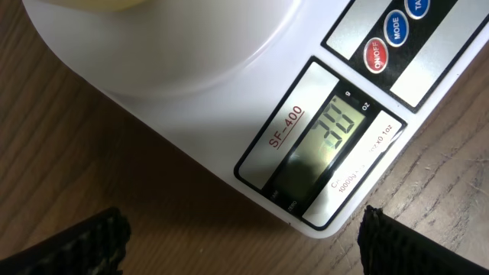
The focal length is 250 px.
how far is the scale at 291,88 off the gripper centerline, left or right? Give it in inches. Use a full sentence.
Lining my fingers up with the scale at 291,88 takes a sideways move of 0.9 in to the right.
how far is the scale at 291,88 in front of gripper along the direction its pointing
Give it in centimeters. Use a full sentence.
The gripper's remaining advance to be level with the scale at 291,88 is 4.4 cm.
